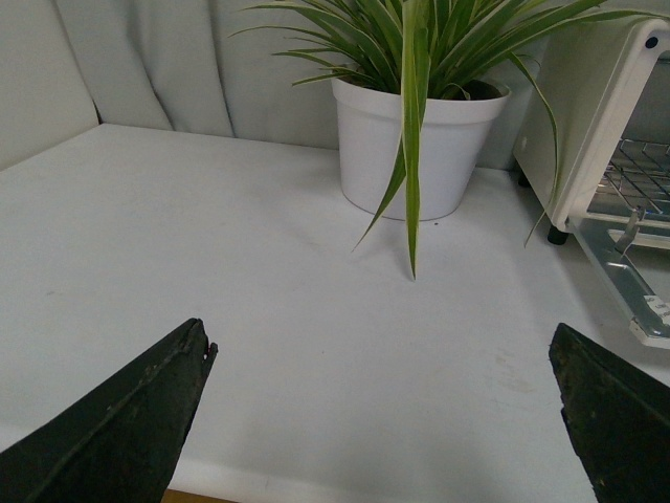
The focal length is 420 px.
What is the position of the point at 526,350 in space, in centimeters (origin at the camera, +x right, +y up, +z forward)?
(14.0, -6.8, 30.3)

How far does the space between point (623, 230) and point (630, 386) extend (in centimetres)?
36.2

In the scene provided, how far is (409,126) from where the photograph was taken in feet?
1.010

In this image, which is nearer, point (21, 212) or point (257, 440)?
point (257, 440)

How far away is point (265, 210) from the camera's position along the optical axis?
459mm

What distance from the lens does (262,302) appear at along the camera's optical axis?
0.330 metres

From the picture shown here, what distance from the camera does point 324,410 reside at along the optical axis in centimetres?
25.0

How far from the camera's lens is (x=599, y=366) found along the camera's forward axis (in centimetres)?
8.1

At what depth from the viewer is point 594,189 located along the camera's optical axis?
1.223 feet

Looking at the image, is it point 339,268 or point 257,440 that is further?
point 339,268

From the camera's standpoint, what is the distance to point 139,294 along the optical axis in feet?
1.074

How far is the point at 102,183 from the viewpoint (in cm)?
48.8

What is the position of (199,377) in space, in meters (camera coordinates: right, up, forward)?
(-0.031, -0.028, 0.096)

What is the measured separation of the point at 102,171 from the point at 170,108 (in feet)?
0.521

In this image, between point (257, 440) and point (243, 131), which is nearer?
point (257, 440)

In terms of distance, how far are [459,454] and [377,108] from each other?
0.283m
